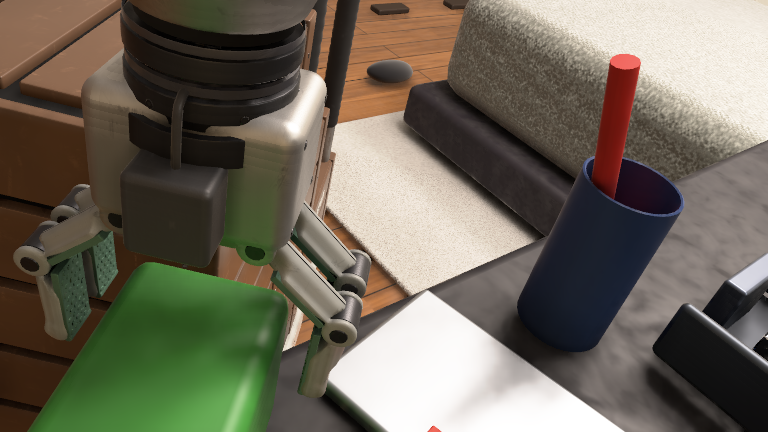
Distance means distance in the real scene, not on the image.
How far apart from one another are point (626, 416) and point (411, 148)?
1676mm

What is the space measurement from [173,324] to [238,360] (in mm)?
35

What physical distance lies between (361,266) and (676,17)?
81.37 inches

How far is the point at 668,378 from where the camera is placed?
458 millimetres

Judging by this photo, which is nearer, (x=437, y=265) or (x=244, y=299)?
(x=244, y=299)

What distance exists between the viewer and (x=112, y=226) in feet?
0.824

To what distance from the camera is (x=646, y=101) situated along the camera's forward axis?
1.494m

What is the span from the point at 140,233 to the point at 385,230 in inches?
57.92

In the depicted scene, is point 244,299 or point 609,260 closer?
point 244,299

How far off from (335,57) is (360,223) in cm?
68.5

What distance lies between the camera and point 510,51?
1.755 m

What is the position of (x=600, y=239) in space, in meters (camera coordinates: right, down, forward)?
(0.139, 0.015, 0.400)

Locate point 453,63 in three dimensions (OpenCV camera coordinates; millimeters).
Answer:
(218, -477, 1943)

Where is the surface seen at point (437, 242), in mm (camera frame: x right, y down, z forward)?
(146, 72, 1694)

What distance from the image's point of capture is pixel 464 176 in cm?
198.9

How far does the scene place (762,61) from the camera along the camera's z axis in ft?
5.973

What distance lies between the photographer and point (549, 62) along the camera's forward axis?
5.464ft

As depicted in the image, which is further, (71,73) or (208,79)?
(71,73)

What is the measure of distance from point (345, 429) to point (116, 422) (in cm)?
16.1

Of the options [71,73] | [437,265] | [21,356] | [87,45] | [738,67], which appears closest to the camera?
[71,73]

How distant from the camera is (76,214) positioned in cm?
26.5

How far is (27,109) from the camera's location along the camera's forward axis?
1.183 feet

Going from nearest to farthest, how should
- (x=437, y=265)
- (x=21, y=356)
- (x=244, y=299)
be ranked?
(x=244, y=299), (x=21, y=356), (x=437, y=265)
